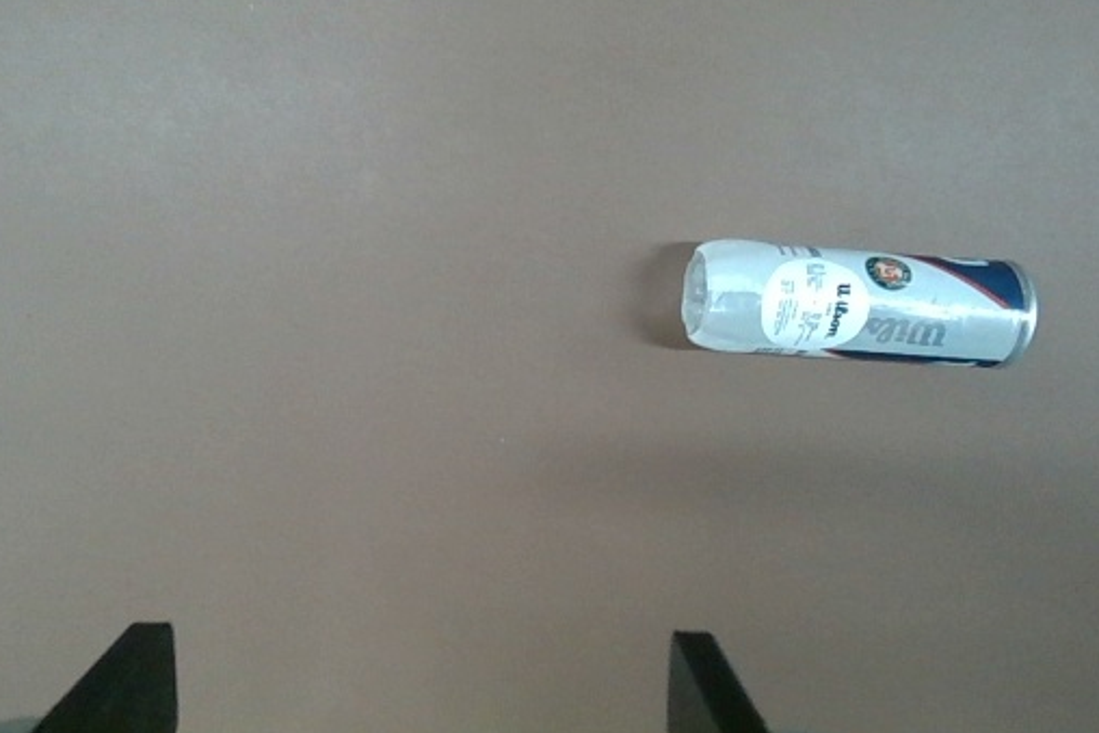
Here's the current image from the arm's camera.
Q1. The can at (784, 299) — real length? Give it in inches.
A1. 8.8 in

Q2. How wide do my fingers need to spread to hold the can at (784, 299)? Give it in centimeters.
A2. 6.9 cm

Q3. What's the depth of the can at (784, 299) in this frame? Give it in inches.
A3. 20.9 in

